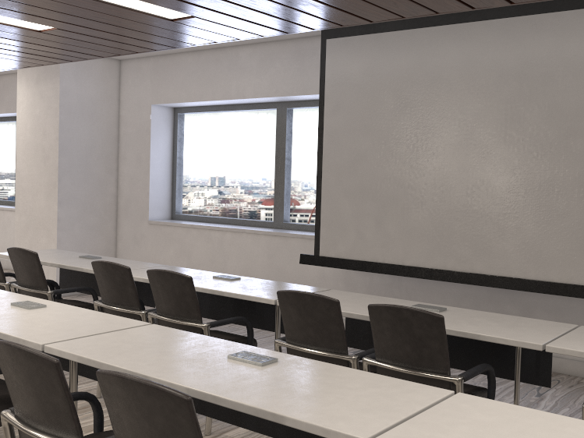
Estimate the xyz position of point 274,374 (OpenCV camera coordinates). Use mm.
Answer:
(-61, 554, 2473)

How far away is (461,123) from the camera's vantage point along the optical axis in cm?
533

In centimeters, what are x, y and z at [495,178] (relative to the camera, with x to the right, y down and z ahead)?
(153, -30, 518)

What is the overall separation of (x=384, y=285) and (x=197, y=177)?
10.2 feet

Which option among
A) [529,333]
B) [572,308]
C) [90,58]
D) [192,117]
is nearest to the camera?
[529,333]

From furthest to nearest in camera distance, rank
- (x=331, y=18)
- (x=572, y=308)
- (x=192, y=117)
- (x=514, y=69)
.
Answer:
(x=192, y=117), (x=572, y=308), (x=514, y=69), (x=331, y=18)

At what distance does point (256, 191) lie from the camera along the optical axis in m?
8.01

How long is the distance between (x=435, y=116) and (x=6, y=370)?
402 cm

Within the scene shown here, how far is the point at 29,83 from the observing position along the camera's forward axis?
27.8 feet

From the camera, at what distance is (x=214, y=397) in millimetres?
2223

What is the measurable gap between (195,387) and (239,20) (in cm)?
270

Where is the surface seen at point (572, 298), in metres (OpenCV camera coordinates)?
(2.23, 0.63, 5.48)

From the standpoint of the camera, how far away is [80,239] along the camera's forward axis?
8.48 metres

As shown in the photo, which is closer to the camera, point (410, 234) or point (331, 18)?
point (331, 18)

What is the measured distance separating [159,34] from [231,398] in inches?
130

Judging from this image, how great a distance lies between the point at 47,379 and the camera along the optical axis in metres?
2.13

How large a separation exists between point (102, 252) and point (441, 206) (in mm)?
4885

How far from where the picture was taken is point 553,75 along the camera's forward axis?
16.1 ft

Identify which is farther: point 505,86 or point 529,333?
point 505,86

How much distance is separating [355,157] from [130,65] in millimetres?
4010

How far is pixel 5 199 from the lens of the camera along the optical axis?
36.9ft

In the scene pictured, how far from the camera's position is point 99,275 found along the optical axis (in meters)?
4.40

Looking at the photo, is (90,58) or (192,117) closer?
(90,58)
